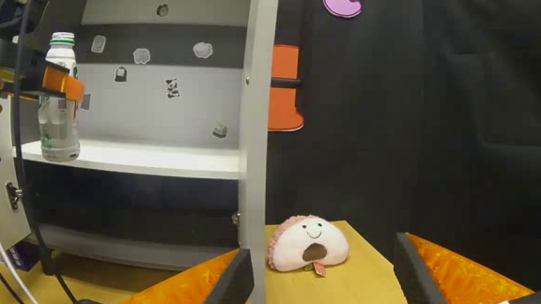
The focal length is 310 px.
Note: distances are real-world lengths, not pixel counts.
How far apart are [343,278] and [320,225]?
0.529 ft

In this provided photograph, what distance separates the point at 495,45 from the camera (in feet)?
2.375

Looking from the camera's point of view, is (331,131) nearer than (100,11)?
No

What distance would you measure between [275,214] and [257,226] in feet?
2.419

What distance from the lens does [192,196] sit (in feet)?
2.673

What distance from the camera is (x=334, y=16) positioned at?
0.880 meters

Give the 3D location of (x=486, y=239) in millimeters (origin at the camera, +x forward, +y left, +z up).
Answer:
(788, -704, -367)

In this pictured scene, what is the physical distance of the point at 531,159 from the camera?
0.654 m

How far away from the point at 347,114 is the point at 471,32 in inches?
22.37

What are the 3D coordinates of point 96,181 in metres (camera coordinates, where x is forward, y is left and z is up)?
(0.719, 0.476, -0.103)

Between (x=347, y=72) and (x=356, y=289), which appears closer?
(x=356, y=289)

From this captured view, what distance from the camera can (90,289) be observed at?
50.0cm

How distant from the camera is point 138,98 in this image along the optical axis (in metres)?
0.664

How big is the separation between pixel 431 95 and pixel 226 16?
30.80 inches

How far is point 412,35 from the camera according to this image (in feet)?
3.057

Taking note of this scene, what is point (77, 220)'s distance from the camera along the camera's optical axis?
22.64 inches
